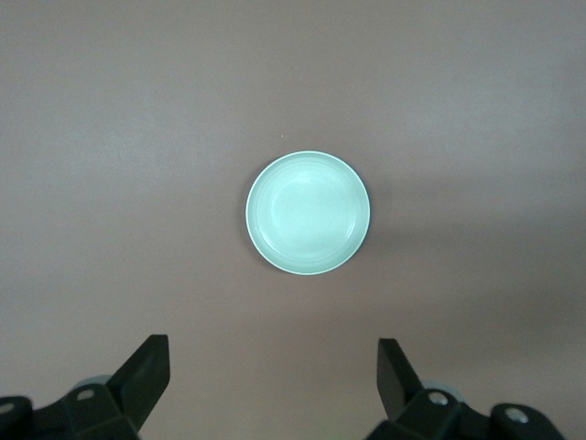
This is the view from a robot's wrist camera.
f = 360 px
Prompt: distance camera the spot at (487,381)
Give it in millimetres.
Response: The spot at (487,381) sits about 574 mm away.

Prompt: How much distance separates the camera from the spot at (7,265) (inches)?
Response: I'd estimate 21.4 in.

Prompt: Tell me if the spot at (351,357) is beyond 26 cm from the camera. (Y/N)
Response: Y.

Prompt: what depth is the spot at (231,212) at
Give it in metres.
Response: Close to 0.536 m.

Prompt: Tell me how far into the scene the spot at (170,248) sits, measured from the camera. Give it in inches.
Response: It's about 21.3 in away.

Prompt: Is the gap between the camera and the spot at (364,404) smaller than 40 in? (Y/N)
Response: Y.

